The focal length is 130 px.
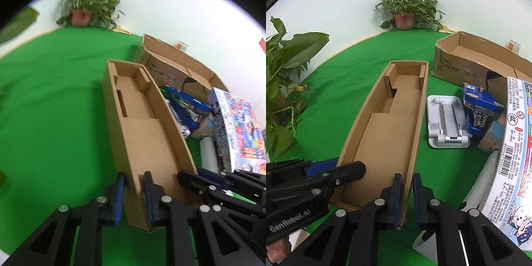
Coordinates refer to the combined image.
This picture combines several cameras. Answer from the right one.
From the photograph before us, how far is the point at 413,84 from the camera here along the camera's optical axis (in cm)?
24.0

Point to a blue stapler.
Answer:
(478, 109)

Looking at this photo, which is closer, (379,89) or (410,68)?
(379,89)

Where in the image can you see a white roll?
(482, 184)

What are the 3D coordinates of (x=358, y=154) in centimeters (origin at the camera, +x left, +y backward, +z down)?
(5.4, -16.3, 2.8)

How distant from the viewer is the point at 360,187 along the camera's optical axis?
0.461ft

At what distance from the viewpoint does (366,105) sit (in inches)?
7.10

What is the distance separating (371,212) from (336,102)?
355 millimetres

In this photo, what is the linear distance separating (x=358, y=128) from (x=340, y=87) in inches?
11.61

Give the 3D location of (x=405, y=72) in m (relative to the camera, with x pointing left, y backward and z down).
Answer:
(-0.012, -0.259, -0.132)

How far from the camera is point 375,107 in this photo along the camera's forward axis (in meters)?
0.206

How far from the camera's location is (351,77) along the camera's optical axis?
0.409 metres

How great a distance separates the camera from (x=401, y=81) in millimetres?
251

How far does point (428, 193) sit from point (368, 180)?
0.083 m

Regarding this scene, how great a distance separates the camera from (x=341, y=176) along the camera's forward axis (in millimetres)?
116

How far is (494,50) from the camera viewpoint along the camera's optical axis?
38.3 cm

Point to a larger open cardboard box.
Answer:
(479, 63)

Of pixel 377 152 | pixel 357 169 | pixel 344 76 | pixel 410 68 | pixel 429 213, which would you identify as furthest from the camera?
pixel 344 76

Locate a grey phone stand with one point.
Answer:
(446, 123)

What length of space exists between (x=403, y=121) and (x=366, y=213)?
13.7 centimetres

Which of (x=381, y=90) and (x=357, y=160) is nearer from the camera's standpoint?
(x=357, y=160)
